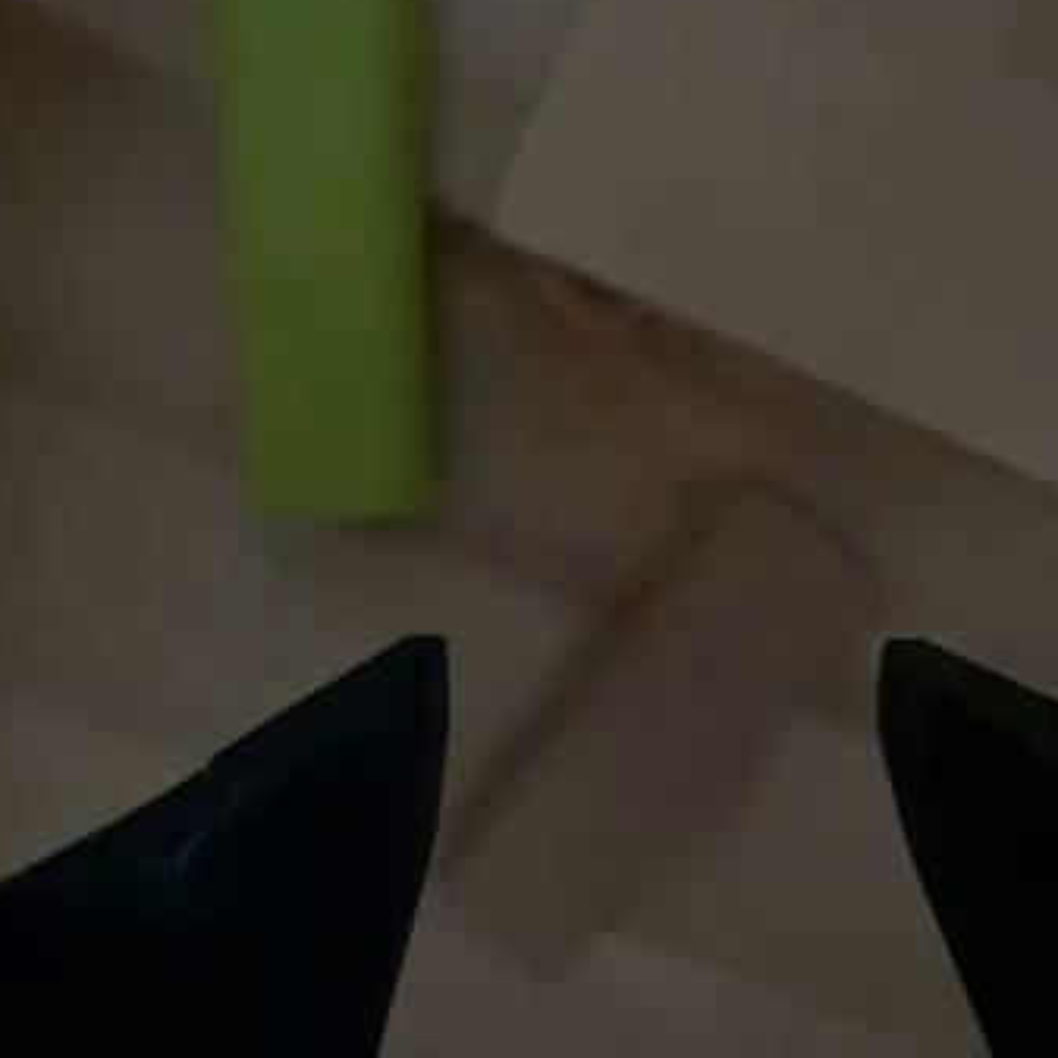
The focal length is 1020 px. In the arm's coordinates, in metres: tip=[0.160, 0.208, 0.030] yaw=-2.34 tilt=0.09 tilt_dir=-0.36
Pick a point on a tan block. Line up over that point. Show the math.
Tan block: pixel (682, 648)
Where the gripper would land: (656, 543)
Gap right in the image ~ 0.005 m
Gap up in the image ~ -0.016 m
Image right, in the arm's axes = (cos(yaw), sin(yaw)) = (cos(-2.34), sin(-2.34)) = (-0.696, -0.718)
Image up, in the arm's axes = (-sin(yaw), cos(yaw)) = (0.718, -0.696)
Move = gap right * image right + gap up * image up = 0.005 * (-0.696, -0.718) + (-0.016) * (0.718, -0.696) = (-0.015, 0.008) m
Goal = tip + move = (0.160, 0.208) + (-0.015, 0.008) = (0.145, 0.216) m
Distance to move = sqrt((-0.015)**2 + 0.008**2) = 0.017 m
Lined up to begin with (within 0.02 m)? 0.017 < 0.02, so yes
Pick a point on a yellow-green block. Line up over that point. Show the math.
Yellow-green block: pixel (324, 227)
Where the gripper would land: (656, 543)
Gap right in the image ~ -0.042 m
Gap up in the image ~ 0.045 m
Image right, in the arm's axes = (cos(yaw), sin(yaw)) = (cos(-2.34), sin(-2.34)) = (-0.696, -0.718)
Image up, in the arm's axes = (-sin(yaw), cos(yaw)) = (0.718, -0.696)
Move = gap right * image right + gap up * image up = -0.042 * (-0.696, -0.718) + 0.045 * (0.718, -0.696) = (0.062, -0.001) m
Goal = tip + move = (0.160, 0.208) + (0.062, -0.001) = (0.222, 0.207) m
Distance to move = sqrt(0.062**2 + (-0.001)**2) = 0.062 m
Lined up to begin with (within 0.02 m)? 0.062 >= 0.02, so no
